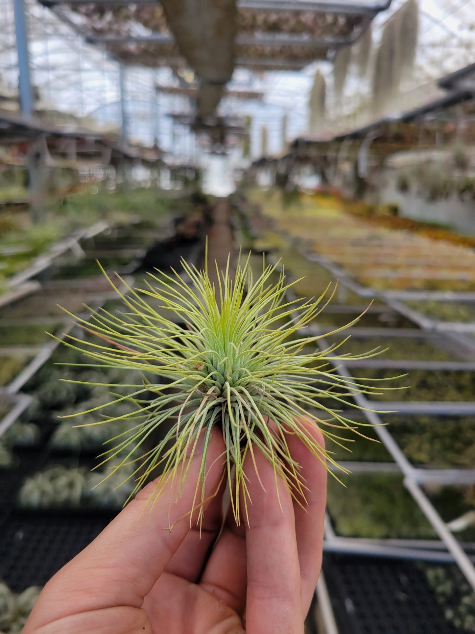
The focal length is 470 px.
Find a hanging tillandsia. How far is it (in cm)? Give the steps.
Location: (220, 375)
Endpoints: (65, 342), (379, 390)
Apparent size = sqrt((379 - 65)**2 + (390 - 342)**2) = 318 px
True size ~ 10.0 cm
Distance = focal length * true size / apparent size = 470 * 10.0 / 318 = 14.8 cm
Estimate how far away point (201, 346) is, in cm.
14.9
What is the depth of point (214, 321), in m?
0.146
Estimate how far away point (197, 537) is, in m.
0.159
